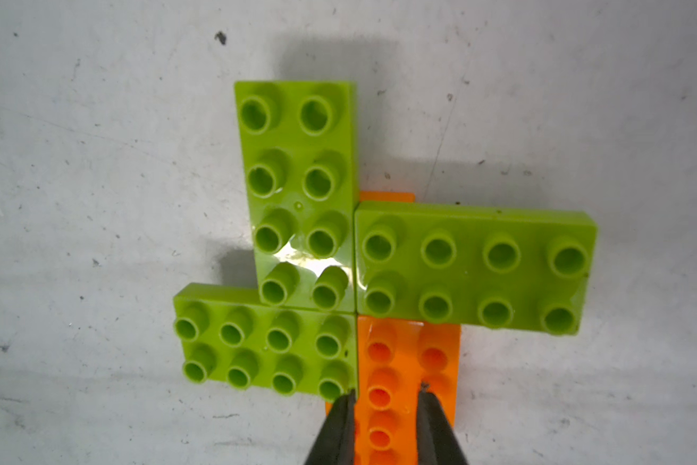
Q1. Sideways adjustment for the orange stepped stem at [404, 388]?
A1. Roughly 0.4 centimetres to the right for the orange stepped stem at [404, 388].

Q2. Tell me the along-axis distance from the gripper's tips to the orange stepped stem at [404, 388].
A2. Roughly 1.7 centimetres ahead of the tips.

